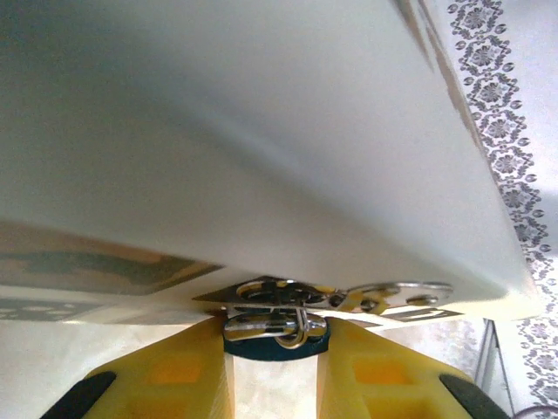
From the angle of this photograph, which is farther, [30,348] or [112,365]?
[30,348]

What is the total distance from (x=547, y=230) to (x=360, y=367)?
643mm

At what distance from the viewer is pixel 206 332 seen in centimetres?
8.3

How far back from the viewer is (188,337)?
79mm

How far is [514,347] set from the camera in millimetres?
618

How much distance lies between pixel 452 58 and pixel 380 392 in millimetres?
652

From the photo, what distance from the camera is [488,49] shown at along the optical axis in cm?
53.9

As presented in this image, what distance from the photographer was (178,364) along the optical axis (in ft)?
0.235

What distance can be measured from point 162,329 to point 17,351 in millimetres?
46

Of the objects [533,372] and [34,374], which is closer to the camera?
[34,374]

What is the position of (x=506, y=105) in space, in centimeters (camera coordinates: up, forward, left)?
(17.1, 54.3, -37.4)

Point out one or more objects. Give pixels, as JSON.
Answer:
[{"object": "padlock", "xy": [275, 346]}]

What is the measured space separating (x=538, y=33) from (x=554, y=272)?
1.227 ft

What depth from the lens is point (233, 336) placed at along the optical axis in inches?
3.18

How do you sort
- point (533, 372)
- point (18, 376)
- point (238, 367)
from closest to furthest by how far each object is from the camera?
point (18, 376)
point (238, 367)
point (533, 372)

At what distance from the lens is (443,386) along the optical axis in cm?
6.0

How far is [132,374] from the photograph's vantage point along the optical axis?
64 millimetres

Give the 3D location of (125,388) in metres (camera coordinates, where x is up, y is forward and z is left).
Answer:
(-0.031, 0.060, 0.026)
